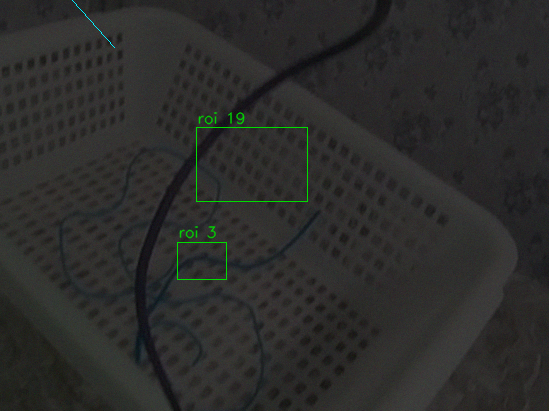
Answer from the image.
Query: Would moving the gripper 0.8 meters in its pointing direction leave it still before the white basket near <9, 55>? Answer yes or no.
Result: No.
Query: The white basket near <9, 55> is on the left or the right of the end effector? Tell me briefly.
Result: Left for the white basket near <9, 55>.
